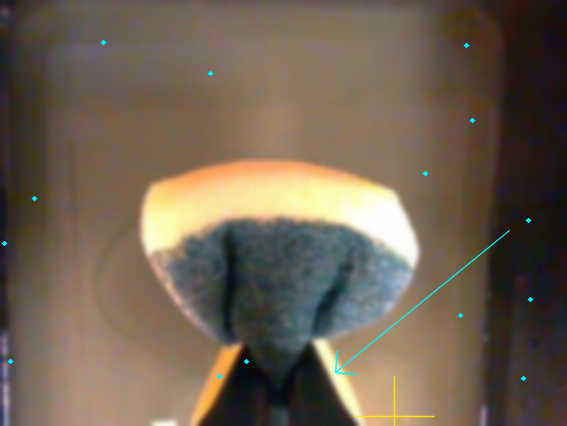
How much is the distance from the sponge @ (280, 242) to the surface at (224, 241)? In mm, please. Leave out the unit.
10
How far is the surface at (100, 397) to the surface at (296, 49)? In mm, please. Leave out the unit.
147
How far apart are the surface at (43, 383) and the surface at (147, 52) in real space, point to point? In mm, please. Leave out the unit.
128
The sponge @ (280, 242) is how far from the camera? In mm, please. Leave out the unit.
68
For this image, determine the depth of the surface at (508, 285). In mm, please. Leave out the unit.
130
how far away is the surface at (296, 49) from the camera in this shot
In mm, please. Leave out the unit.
136
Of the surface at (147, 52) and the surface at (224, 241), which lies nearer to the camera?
surface at (224, 241)
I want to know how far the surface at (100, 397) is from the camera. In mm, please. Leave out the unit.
142
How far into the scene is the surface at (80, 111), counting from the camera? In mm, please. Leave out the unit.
137
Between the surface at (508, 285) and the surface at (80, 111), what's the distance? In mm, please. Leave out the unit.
162
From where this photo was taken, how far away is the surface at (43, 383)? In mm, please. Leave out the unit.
142
